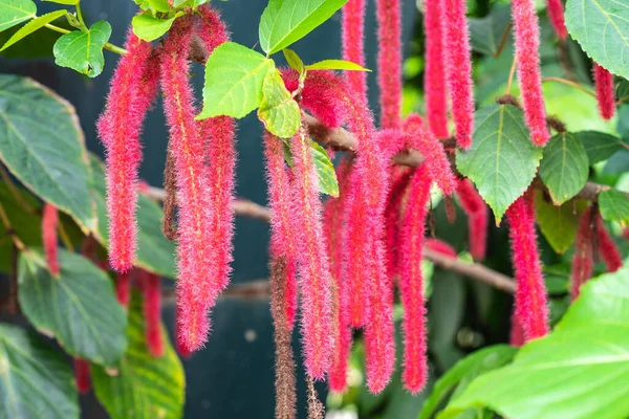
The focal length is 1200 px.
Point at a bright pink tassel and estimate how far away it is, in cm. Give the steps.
Position in the image: (311, 260)
Edge pixels: (301, 130), (322, 377)
Apparent size = sqrt((322 - 301)^2 + (377 - 130)^2) = 248 px
Real size ≈ 23.0 cm
Depth = focal length * real size / apparent size = 1200 * 23.0 / 248 = 111.3 cm
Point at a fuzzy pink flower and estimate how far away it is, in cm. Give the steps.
Position in the image: (189, 191)
Edge pixels: (176, 21), (201, 345)
Apparent size = sqrt((201 - 176)^2 + (345 - 21)^2) = 325 px
Real size ≈ 30.0 cm
Depth = focal length * real size / apparent size = 1200 * 30.0 / 325 = 110.8 cm
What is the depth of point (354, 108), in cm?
120.3
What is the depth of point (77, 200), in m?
1.65
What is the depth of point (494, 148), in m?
1.41
